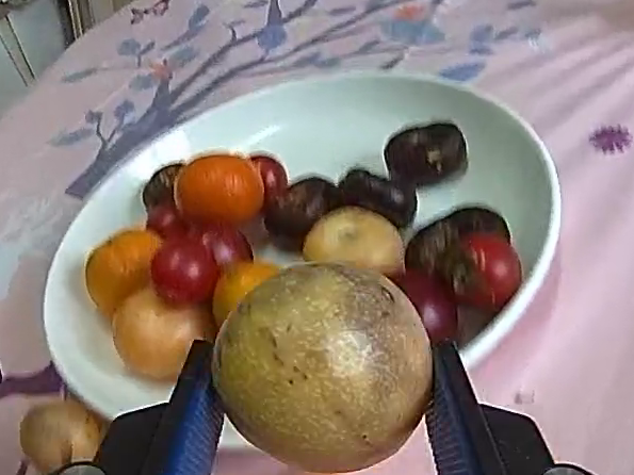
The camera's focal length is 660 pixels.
1. What's the range from the camera to the yellow fruit at pixel (59, 432) (mm)? A rough figure will do.
242
2. Quick check: the speckled yellow-brown fruit at pixel (322, 366) wider than 20 mm? Return a boolean.
True
3. How far apart, point to point, are the yellow fruit at pixel (59, 432) and the speckled yellow-brown fruit at pixel (322, 366) (mm)? A rough figure will do.
189
